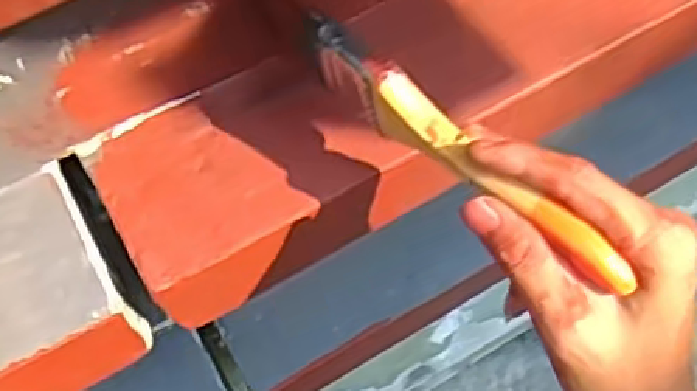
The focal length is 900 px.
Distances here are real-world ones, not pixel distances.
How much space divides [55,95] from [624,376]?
274 millimetres

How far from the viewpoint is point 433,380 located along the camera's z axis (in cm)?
95.7

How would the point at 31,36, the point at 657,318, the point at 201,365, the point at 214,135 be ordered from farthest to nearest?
1. the point at 201,365
2. the point at 214,135
3. the point at 31,36
4. the point at 657,318

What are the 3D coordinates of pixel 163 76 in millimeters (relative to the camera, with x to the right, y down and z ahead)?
(-87, -57, 443)

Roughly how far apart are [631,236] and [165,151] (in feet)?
0.773

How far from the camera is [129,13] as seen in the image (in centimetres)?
39.4

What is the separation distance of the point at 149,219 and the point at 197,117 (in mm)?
57

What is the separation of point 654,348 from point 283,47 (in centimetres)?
21.3

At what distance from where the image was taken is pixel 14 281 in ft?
1.440

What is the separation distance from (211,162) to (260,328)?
0.278m

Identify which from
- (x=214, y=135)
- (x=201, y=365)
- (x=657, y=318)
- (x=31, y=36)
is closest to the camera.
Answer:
(x=657, y=318)

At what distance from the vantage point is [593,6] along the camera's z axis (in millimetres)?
466

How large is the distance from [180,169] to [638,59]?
0.251 m

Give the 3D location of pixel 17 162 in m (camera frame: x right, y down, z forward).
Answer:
(-0.152, -0.016, 0.442)

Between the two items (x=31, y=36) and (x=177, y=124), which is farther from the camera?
(x=177, y=124)

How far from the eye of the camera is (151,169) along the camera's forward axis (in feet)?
1.492

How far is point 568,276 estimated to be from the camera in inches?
13.67

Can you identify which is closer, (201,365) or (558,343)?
(558,343)

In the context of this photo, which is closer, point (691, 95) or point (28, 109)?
point (28, 109)

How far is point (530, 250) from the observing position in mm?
349

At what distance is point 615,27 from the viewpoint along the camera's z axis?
462 millimetres

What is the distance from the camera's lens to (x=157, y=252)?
440 millimetres

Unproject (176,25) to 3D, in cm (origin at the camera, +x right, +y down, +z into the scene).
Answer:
(-7.6, -7.7, 41.5)
